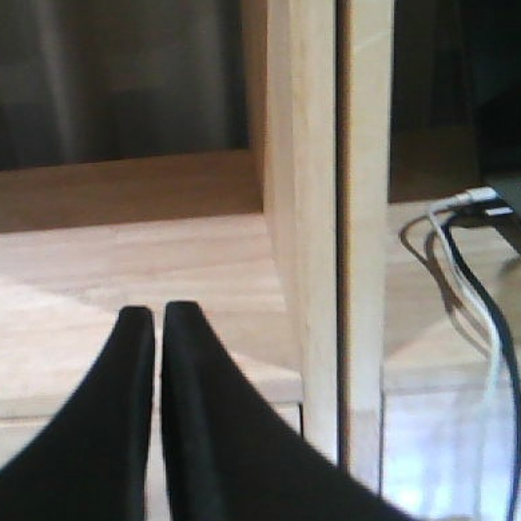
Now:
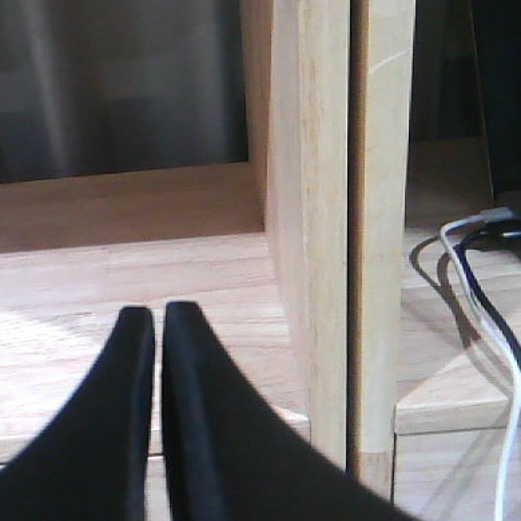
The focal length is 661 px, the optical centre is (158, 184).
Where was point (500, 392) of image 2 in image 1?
[480, 354]
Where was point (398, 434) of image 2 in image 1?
[386, 393]
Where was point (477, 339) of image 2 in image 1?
[460, 307]
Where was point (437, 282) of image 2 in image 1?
[424, 257]
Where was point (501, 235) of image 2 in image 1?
[485, 213]
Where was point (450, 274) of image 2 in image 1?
[437, 249]
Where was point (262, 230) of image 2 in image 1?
[261, 210]
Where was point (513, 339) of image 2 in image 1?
[494, 307]
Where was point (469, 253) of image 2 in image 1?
[455, 230]
